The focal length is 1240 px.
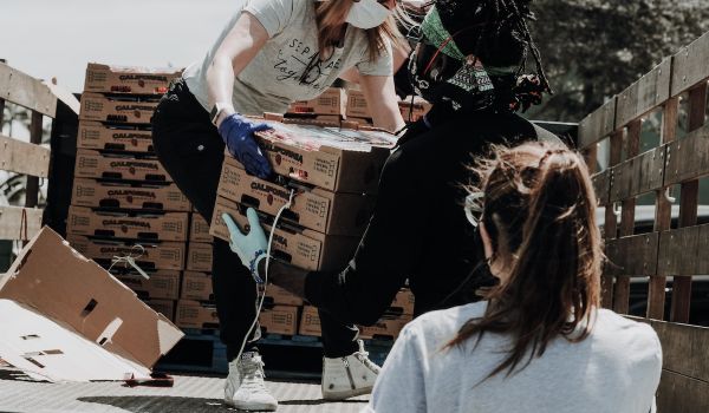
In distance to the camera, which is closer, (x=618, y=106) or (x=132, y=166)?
(x=618, y=106)

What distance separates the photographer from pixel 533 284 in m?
1.99

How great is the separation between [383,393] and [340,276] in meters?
1.26

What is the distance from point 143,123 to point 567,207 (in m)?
5.09

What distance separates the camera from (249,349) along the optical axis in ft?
15.2

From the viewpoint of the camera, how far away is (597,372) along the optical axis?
1989mm

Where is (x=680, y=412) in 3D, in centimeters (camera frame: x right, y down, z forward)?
(110, 70, 418)

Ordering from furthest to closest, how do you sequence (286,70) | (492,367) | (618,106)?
(618,106) → (286,70) → (492,367)

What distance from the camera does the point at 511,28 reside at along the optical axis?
10.7ft

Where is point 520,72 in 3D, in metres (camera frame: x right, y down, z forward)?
(0.45, -0.36, 3.35)

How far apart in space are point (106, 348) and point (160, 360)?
858 millimetres

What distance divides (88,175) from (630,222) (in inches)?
121

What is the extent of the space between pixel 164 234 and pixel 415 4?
201 cm

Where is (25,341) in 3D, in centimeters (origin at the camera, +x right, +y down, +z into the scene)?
(-137, 56, 513)

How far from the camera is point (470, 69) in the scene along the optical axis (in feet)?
10.6

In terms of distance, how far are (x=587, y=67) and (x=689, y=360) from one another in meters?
24.6

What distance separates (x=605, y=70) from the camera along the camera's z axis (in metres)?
28.0

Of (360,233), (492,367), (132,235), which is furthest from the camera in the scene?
(132,235)

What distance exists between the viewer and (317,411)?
14.8ft

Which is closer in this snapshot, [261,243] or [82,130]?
[261,243]

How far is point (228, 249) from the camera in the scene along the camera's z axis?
453 cm

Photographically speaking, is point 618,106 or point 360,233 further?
point 618,106

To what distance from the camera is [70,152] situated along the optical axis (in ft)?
23.5
